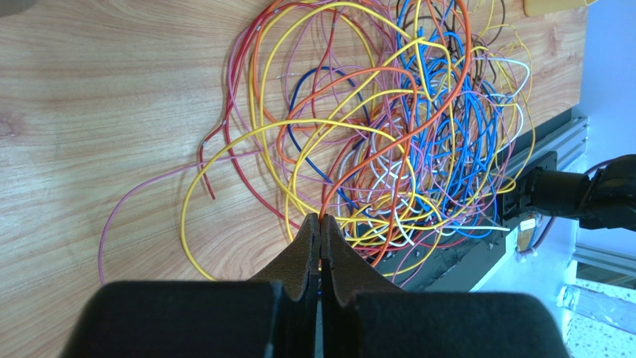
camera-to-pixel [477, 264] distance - 39 cm
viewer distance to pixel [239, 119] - 18 cm
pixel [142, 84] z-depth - 15 cm
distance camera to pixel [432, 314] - 3 cm
